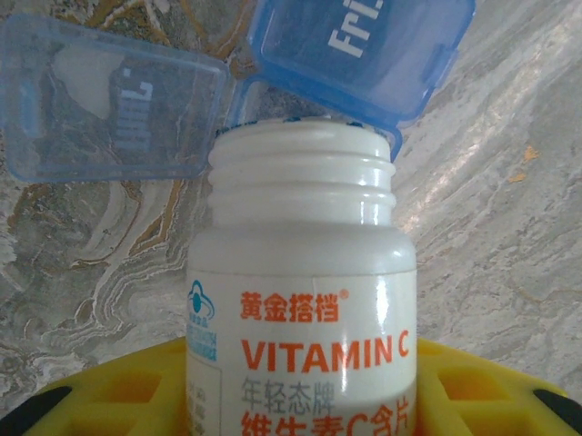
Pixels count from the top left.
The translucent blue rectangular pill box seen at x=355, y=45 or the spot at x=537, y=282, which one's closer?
translucent blue rectangular pill box seen at x=355, y=45
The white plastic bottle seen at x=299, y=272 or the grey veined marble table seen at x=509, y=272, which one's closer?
white plastic bottle
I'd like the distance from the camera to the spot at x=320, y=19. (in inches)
2.7
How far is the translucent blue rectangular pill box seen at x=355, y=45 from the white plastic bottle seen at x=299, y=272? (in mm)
47
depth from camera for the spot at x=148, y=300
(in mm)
138
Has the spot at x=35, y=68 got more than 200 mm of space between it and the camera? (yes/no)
No
